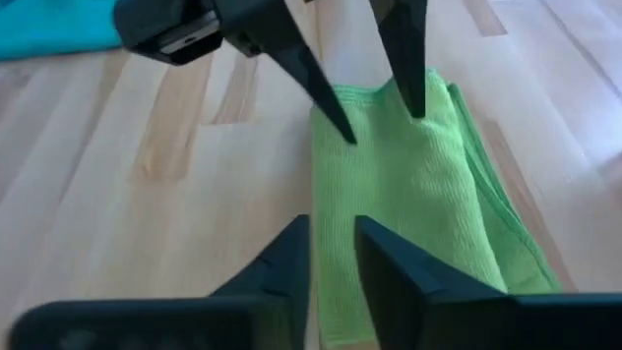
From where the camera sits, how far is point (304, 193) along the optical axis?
0.21m

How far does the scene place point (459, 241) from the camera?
13.7 cm

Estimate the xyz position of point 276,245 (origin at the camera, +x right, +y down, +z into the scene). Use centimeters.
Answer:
(-0.9, 1.7, 8.0)

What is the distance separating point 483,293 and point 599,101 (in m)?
0.26

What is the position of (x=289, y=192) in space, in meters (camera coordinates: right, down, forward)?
(-0.014, 0.011, 0.208)

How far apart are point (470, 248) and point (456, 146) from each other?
0.185ft

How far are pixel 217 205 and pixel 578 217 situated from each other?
0.22m

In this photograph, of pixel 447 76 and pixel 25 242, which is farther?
pixel 447 76

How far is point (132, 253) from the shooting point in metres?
0.19

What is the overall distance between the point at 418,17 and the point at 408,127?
0.192 ft

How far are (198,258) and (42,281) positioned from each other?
0.306 feet

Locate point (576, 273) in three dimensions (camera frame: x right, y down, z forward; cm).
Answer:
(13.9, 5.2, 16.8)

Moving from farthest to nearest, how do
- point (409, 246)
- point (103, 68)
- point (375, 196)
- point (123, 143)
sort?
1. point (103, 68)
2. point (123, 143)
3. point (375, 196)
4. point (409, 246)

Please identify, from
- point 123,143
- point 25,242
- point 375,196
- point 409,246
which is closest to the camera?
point 409,246

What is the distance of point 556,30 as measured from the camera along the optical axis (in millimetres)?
275

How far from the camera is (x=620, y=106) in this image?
22.6 cm

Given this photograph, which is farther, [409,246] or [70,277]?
[70,277]

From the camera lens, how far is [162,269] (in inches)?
7.32

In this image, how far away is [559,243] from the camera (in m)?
0.18

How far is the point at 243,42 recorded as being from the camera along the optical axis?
0.14m

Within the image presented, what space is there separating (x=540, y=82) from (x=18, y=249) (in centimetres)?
38.3

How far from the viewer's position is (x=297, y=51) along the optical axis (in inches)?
5.53

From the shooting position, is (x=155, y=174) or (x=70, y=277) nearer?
(x=70, y=277)
